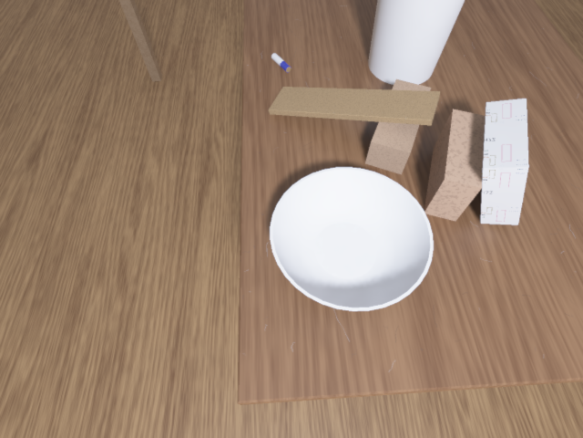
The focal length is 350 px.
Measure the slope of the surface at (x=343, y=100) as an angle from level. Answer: About 15°
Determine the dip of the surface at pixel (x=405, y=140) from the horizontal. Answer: About 0°
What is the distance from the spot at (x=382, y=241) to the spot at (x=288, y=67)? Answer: About 33.8 centimeters
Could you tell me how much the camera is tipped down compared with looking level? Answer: About 59°
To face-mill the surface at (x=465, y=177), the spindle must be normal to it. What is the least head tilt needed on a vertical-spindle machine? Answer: About 0°
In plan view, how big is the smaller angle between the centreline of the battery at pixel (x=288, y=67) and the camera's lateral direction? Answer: About 55°
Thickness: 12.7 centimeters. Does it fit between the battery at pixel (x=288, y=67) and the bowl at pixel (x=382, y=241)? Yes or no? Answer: Yes
